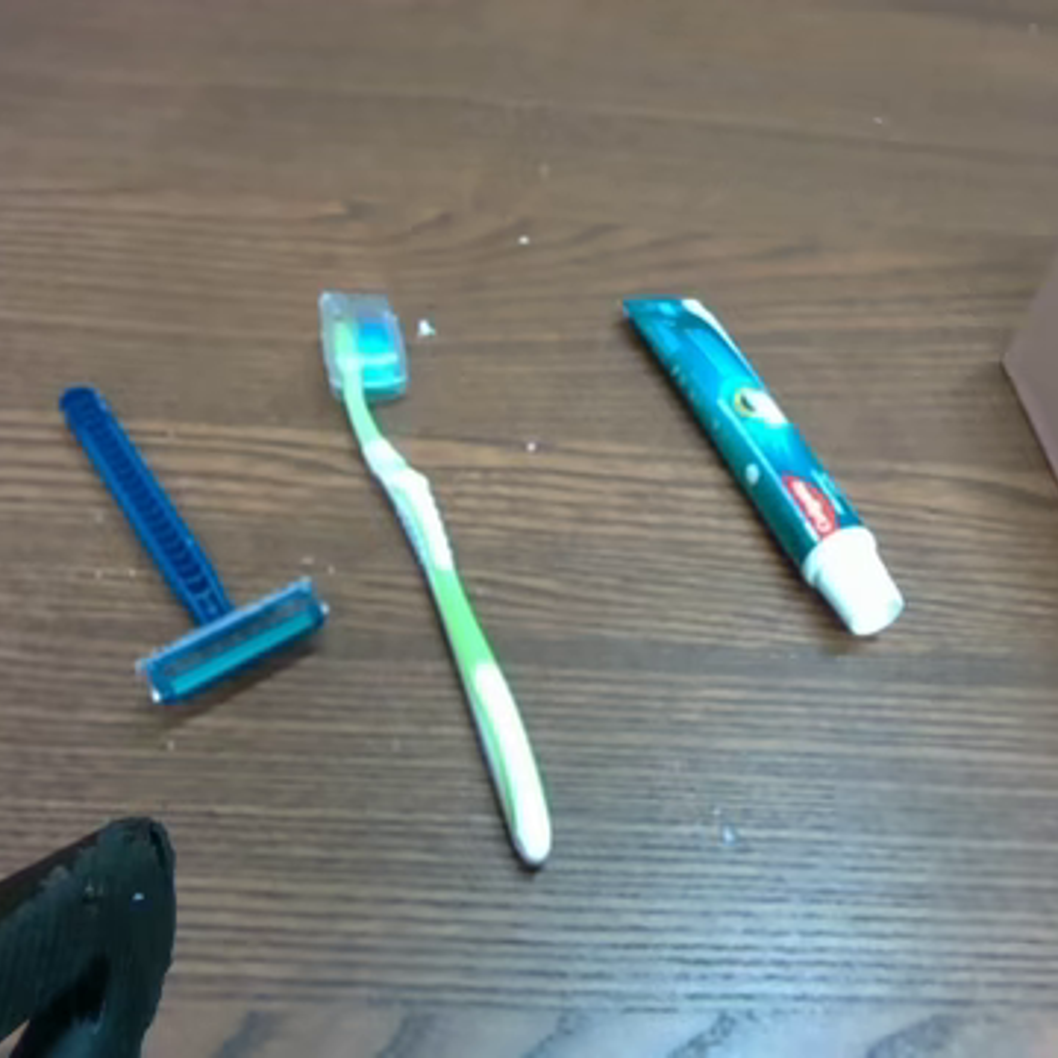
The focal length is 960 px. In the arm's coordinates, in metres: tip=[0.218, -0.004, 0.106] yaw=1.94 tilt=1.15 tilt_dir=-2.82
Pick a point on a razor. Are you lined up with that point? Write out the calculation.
Razor: pixel (177, 559)
Where the gripper would land if it went straight down: below the image
Offset right in the image ~ -0.109 m
Offset up in the image ~ 0.115 m
Image right, in the arm's axes = (cos(yaw), sin(yaw)) = (cos(1.94), sin(1.94)) = (-0.361, 0.933)
Image up, in the arm's axes = (-sin(yaw), cos(yaw)) = (-0.933, -0.361)
Move = offset right * image right + offset up * image up = -0.109 * (-0.361, 0.933) + 0.115 * (-0.933, -0.361) = (-0.068, -0.143) m
Target = tip + move = (0.218, -0.004) + (-0.068, -0.143) = (0.150, -0.147) m
Length of the move = sqrt((-0.068)**2 + (-0.143)**2) = 0.158 m
Lined up (within 0.02 m)? 0.158 >= 0.02, so no
